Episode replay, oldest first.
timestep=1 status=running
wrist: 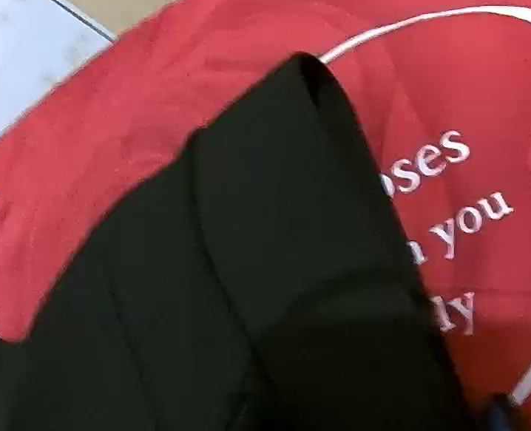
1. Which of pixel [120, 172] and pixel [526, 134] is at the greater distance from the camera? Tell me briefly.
I'd go with pixel [120, 172].
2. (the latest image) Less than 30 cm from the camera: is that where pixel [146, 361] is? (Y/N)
Y
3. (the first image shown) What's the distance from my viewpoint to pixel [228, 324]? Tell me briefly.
Looks like 13.9 cm.
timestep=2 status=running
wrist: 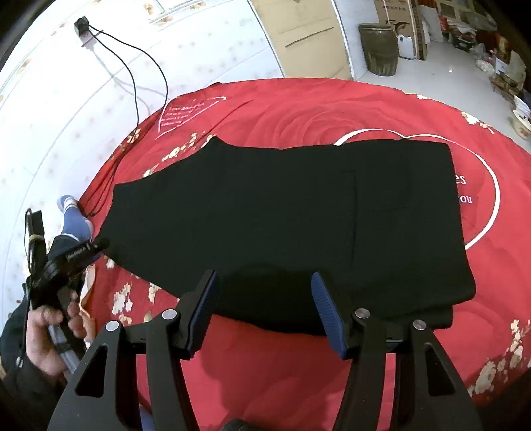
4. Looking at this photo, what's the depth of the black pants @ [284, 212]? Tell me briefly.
19.7 cm.
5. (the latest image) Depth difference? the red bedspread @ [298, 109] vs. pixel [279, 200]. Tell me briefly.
Roughly 8.2 cm farther from the camera.
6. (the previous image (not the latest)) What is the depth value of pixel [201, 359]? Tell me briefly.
About 14.4 cm.
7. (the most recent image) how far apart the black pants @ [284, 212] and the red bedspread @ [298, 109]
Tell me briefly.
They're about 19.7 cm apart.
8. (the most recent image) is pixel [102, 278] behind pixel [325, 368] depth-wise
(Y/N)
Y
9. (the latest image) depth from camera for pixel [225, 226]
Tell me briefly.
Depth: 22.1 cm.
